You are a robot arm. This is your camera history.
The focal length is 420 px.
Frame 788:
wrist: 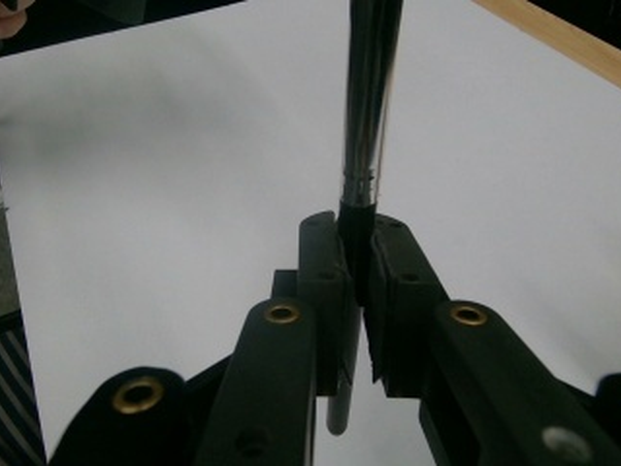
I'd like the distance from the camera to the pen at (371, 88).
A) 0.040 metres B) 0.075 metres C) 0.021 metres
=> B
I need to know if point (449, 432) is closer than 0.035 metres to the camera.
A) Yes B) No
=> B
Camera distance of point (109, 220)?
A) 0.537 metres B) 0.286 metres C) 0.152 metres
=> B
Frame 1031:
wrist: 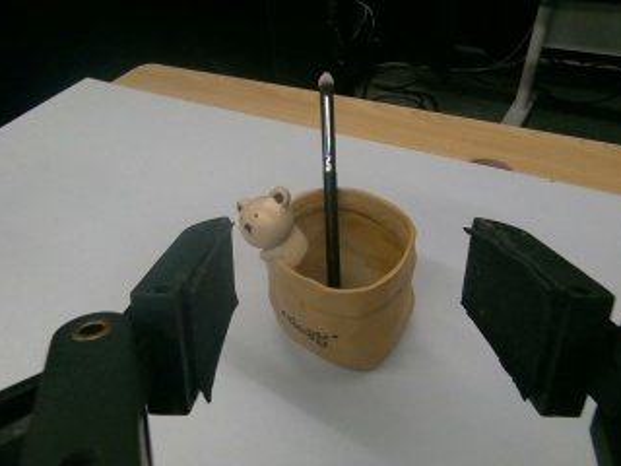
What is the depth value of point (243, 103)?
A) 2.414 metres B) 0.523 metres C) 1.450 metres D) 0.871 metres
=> B
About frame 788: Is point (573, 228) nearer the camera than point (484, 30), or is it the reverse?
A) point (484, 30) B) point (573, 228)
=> B
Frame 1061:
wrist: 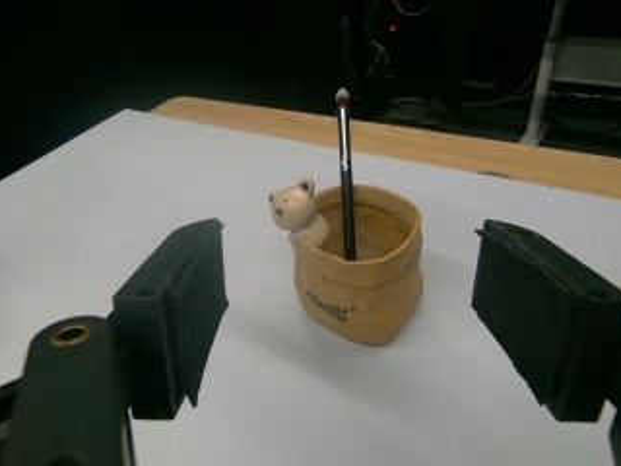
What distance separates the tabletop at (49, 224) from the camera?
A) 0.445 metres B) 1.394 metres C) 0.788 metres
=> A
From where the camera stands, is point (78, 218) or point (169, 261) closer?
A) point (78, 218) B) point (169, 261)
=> B
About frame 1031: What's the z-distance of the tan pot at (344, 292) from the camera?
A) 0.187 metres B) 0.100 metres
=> A
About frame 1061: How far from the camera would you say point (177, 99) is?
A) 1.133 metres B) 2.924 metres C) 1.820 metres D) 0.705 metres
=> D
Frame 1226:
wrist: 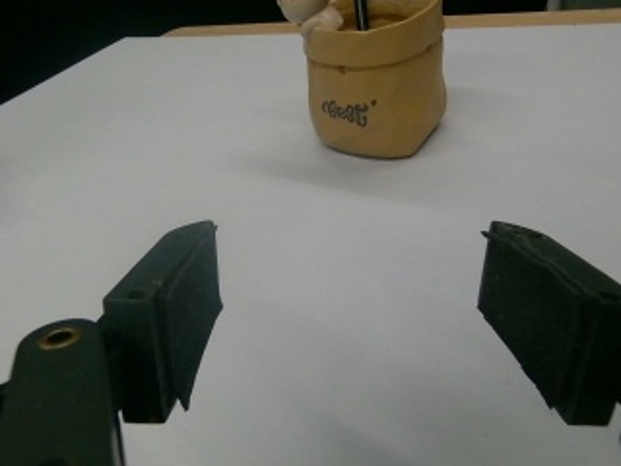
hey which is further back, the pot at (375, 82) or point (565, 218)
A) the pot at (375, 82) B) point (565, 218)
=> A
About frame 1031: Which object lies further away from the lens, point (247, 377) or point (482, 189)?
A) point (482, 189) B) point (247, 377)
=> A
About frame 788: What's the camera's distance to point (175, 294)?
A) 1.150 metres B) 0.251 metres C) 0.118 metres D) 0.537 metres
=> B
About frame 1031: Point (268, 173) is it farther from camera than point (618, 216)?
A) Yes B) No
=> A
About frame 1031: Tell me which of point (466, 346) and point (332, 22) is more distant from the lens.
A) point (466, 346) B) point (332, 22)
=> B
